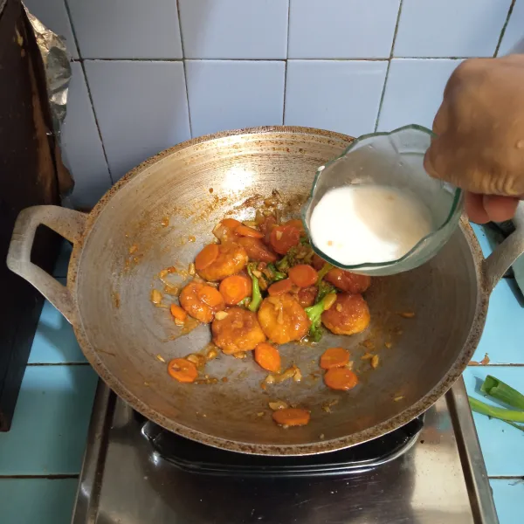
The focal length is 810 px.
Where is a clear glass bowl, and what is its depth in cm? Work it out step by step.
Pixel: (396, 174)
Opposite edges: (346, 149), (447, 238)
Size in the image = √((447 − 346)² + (238 − 149)²) = 135 px
True size ≈ 10.5 cm
Depth = focal length × true size ÷ size in the image = 810 × 10.5 ÷ 135 = 63.0 cm
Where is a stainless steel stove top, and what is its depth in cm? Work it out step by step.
Pixel: (282, 495)
Opposite edges: (83, 478), (485, 478)
Size in the image = 485 − 83 = 402 px
True size ≈ 30.9 cm
Depth = focal length × true size ÷ size in the image = 810 × 30.9 ÷ 402 = 62.3 cm
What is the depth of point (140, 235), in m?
0.691
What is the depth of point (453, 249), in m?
0.643
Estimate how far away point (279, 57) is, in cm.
71.7
